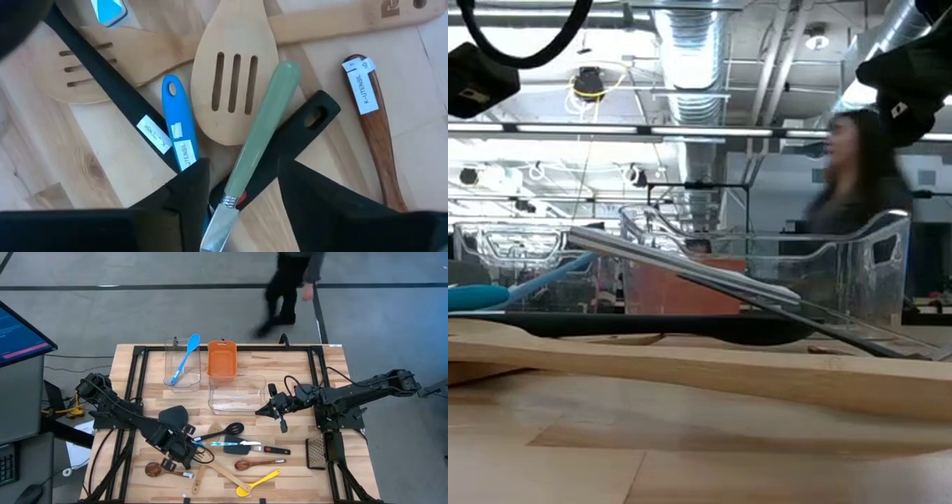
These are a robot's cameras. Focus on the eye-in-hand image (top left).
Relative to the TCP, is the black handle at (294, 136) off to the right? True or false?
True
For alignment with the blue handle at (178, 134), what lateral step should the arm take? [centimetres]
Around 4.2 cm left.
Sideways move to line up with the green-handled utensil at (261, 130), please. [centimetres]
Approximately 1.4 cm right.
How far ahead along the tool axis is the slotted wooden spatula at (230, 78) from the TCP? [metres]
Estimated 0.067 m.
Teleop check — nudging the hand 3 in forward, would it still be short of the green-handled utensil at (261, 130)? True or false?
False
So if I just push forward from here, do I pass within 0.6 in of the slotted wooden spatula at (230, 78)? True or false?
False
